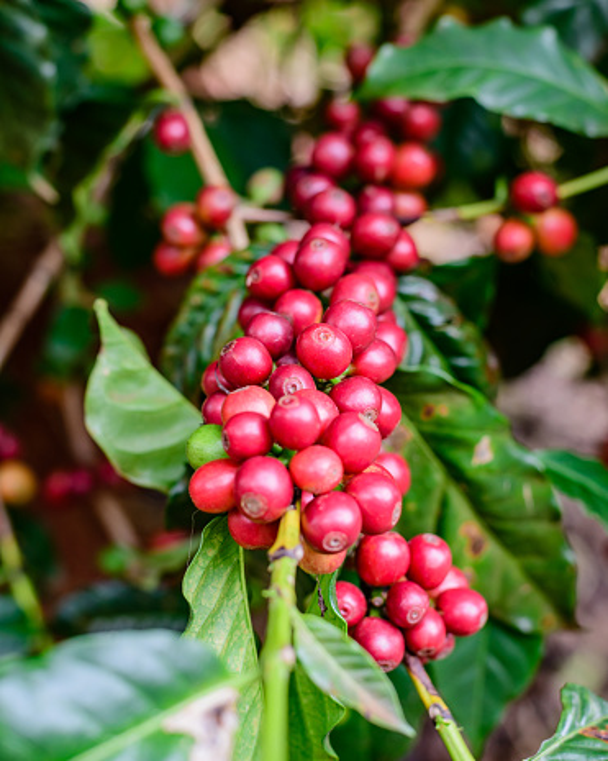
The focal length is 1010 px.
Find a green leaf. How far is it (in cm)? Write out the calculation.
Location: (482, 499)
Endpoints: (410, 374), (554, 627)
Apparent span = √((554 - 410)² + (627 - 374)²) = 291 px
True span ≈ 8.1 cm
Distance from the camera = focal length · true span / apparent span = 1010 · 8.1 / 291 = 28.1 cm
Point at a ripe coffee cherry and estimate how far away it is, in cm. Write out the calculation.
Location: (263, 489)
Endpoints: (259, 458), (267, 522)
Apparent span = √((267 - 259)² + (522 - 458)²) = 64 px
True span ≈ 1.3 cm
Distance from the camera = focal length · true span / apparent span = 1010 · 1.3 / 64 = 20.5 cm
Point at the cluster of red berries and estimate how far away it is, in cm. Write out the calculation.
Location: (408, 599)
Endpoints: (340, 581), (484, 624)
Apparent span = √((484 - 340)² + (624 - 581)²) = 150 px
True span ≈ 3.6 cm
Distance from the camera = focal length · true span / apparent span = 1010 · 3.6 / 150 = 24.2 cm
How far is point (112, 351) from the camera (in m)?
0.28
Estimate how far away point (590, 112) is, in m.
0.33
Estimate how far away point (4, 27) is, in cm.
32.7
